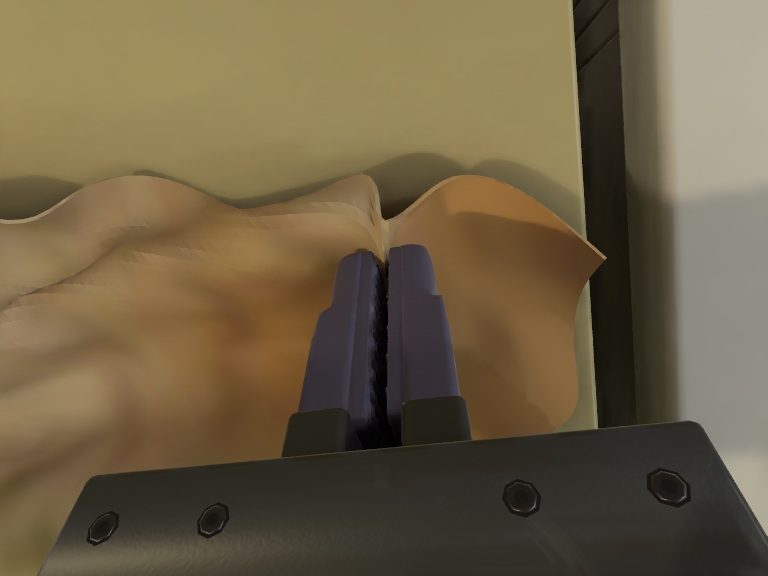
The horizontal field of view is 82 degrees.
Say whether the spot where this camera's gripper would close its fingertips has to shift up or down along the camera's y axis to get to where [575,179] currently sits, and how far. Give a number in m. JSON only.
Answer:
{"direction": "up", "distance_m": 0.036}

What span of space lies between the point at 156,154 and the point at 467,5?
10.7 cm

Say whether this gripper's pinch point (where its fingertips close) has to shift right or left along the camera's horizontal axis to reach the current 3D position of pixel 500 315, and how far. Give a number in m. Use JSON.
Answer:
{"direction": "right", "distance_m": 0.033}

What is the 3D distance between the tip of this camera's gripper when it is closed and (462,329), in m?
0.03

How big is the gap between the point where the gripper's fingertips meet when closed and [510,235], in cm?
4.0

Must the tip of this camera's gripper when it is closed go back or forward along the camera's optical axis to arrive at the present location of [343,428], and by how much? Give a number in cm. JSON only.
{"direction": "back", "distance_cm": 5.4}

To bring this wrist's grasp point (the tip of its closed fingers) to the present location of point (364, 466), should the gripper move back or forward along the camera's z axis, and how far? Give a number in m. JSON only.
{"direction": "back", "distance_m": 0.066}

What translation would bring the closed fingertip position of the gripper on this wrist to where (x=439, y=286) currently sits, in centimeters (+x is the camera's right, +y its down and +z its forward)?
(1.4, -0.4, 0.8)

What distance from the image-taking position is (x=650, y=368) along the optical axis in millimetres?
152

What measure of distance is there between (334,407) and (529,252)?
0.08 metres

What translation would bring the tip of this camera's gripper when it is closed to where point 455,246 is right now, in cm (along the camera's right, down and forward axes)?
(1.9, -1.6, 0.5)

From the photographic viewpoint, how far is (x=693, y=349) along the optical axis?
0.447 feet

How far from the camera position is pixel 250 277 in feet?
0.40

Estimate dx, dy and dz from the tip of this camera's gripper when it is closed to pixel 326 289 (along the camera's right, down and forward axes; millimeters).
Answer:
(-21, -3, 6)

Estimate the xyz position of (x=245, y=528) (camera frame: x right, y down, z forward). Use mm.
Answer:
(-19, 34, 62)

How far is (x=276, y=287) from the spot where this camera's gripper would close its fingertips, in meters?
0.04

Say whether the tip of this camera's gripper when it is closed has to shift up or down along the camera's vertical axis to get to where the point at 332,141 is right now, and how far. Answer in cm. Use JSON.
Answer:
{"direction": "up", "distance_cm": 4.9}

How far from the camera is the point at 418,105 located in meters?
0.13

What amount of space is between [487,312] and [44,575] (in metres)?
0.12

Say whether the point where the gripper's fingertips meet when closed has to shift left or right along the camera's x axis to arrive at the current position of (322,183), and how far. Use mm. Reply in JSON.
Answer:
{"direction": "left", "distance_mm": 23}
